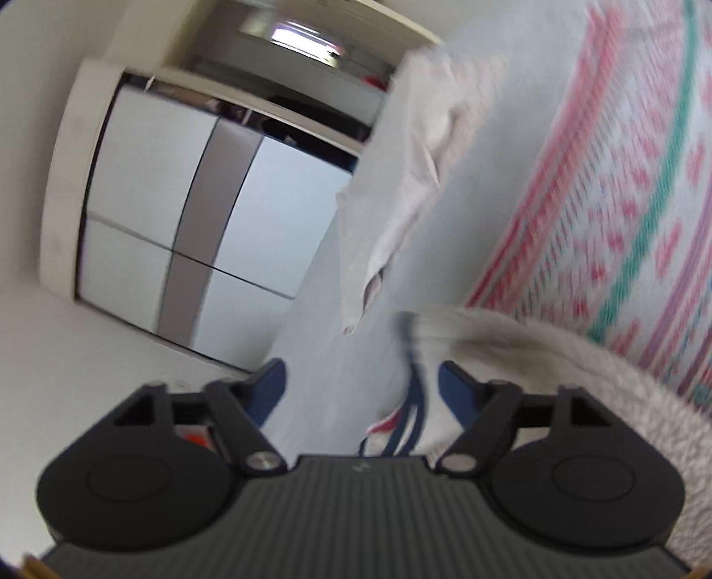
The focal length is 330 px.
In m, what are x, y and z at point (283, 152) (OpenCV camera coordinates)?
(-0.391, -0.732, 1.646)

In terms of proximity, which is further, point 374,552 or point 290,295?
point 290,295

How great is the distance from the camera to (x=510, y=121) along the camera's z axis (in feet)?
1.088

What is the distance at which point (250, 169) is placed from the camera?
5.441ft

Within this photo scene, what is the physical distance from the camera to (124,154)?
148.7 centimetres

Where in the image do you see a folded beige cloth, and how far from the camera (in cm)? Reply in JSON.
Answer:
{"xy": [401, 187], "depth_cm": 50.3}

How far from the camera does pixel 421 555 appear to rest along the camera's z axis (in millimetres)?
35

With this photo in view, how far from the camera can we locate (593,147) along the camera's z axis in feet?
0.669

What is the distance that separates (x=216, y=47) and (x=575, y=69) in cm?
363.6

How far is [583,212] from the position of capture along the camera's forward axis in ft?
0.676

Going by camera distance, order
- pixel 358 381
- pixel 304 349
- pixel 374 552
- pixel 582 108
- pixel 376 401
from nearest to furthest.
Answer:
pixel 374 552 < pixel 582 108 < pixel 376 401 < pixel 358 381 < pixel 304 349

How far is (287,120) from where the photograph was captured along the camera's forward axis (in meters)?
1.604

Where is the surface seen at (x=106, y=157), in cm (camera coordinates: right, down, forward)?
(-152.1, -79.5, 146.8)

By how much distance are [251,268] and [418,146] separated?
160.6cm

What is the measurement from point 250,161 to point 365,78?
7.453 ft

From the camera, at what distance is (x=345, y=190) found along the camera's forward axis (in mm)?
1070

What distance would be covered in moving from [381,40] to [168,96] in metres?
1.308

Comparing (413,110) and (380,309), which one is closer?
(380,309)

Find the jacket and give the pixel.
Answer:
(535, 357)
